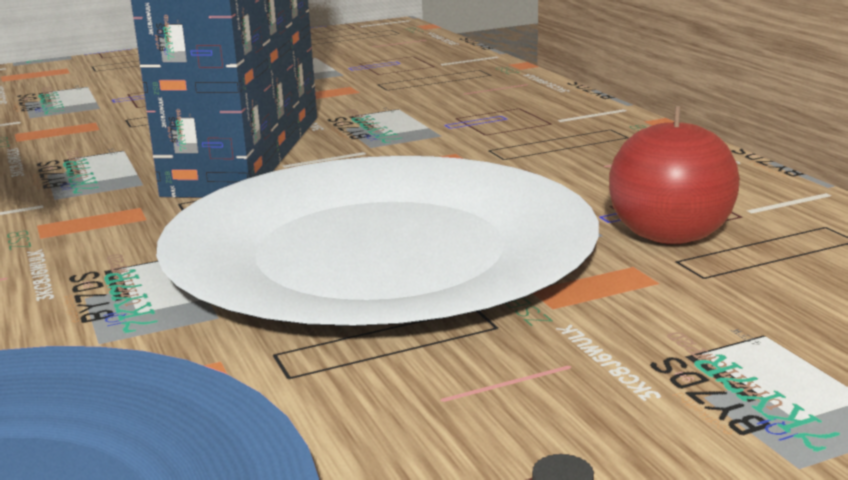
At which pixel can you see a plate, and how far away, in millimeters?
(377, 240), 540 millimeters

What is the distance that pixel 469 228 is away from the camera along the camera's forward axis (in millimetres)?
551

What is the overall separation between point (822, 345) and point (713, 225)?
0.099 metres

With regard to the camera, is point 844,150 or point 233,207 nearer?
point 233,207

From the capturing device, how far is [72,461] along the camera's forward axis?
36.4 centimetres

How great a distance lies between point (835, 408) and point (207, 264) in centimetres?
28.7

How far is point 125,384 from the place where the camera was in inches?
15.64

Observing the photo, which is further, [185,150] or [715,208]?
[185,150]

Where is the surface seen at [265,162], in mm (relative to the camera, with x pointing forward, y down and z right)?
(644, -48, -99)

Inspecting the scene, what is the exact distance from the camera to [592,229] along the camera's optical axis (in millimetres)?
513

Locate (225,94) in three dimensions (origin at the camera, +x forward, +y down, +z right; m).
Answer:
(0.593, -0.083, -0.114)

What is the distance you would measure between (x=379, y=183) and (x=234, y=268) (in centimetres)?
13.1

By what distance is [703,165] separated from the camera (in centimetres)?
49.9

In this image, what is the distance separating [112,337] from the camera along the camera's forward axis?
0.459 m

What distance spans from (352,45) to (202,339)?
1.972 ft

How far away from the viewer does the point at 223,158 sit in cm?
60.9

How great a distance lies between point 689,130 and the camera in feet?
1.682

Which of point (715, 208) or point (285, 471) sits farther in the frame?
point (715, 208)
